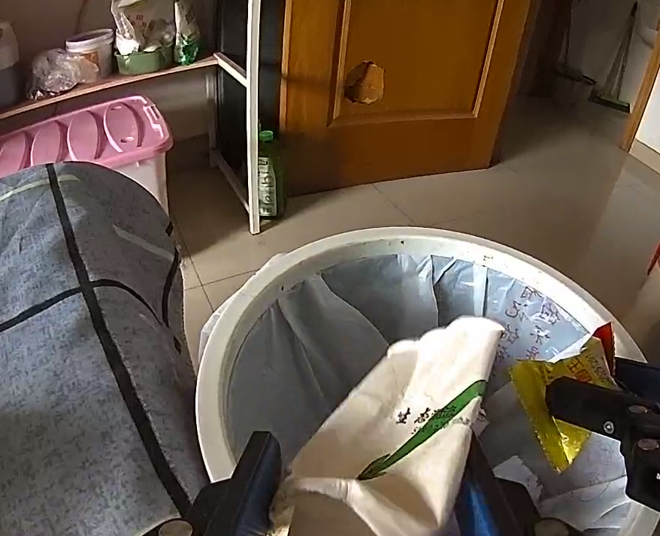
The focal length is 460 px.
Query: I want the one farther from the camera, the point at (x=358, y=535) or the point at (x=65, y=280).
Result: the point at (x=65, y=280)
Query: Camera-to-point at (x=13, y=114) range in cm?
Result: 90.1 centimeters
Query: Which is more close to camera, the point at (x=303, y=108) or the point at (x=392, y=149)?
Result: the point at (x=303, y=108)
Query: What distance is the point at (x=255, y=255) from the camera at in cm?
Result: 110.8 centimeters
